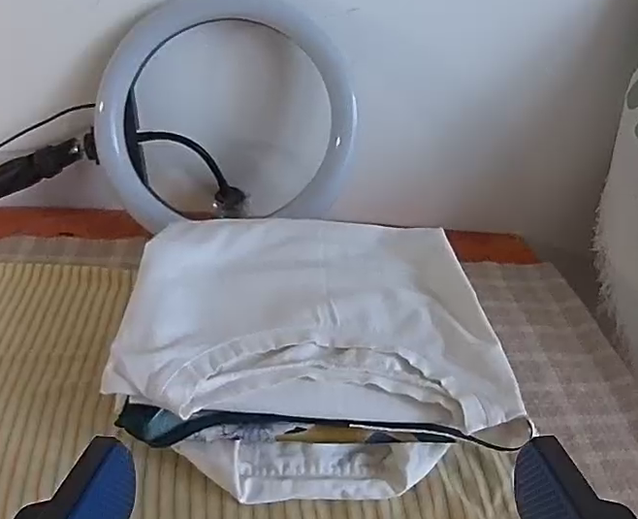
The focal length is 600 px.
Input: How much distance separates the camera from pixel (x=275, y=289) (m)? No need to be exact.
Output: 0.40 metres.
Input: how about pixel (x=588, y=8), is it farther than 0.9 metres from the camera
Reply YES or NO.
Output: NO.
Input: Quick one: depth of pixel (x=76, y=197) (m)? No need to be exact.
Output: 0.62 metres.
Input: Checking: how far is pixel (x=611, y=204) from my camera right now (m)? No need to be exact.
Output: 0.59 metres.
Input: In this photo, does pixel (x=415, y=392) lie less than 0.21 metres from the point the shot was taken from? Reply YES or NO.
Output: NO.
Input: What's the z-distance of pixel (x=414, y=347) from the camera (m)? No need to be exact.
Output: 0.38 metres.
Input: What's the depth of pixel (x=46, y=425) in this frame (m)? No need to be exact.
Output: 0.35 metres.
